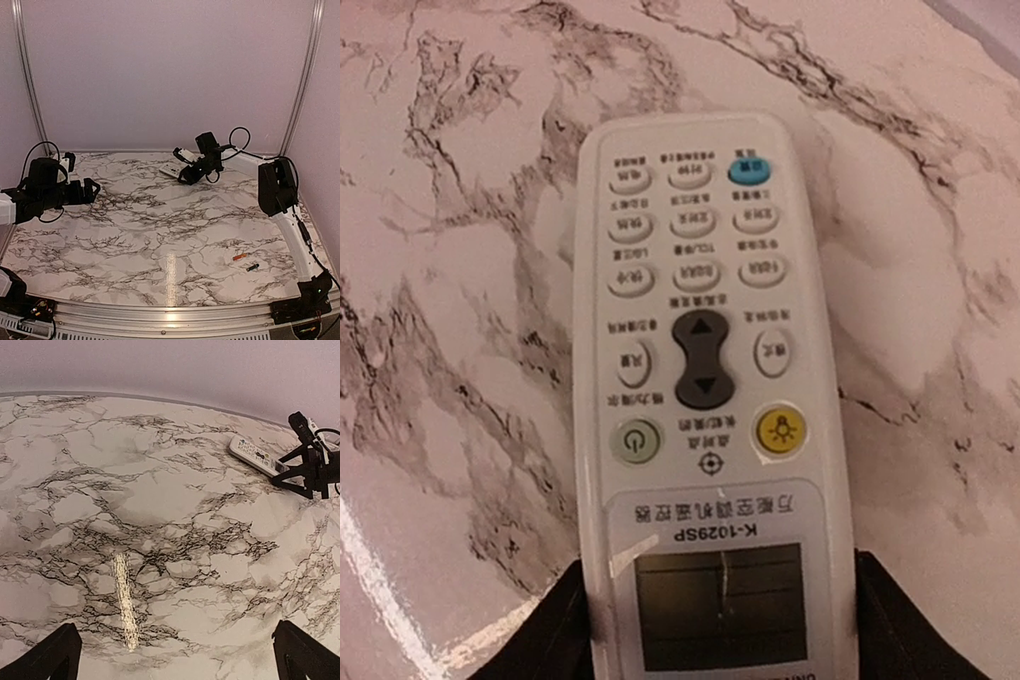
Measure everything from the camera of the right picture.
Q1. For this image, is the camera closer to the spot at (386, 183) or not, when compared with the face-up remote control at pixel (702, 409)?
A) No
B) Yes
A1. A

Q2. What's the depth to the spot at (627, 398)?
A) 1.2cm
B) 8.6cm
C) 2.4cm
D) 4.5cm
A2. B

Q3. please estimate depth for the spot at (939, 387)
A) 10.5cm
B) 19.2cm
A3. A

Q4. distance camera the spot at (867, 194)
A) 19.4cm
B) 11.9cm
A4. B

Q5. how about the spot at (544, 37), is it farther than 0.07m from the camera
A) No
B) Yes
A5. B

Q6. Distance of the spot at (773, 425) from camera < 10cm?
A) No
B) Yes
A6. B

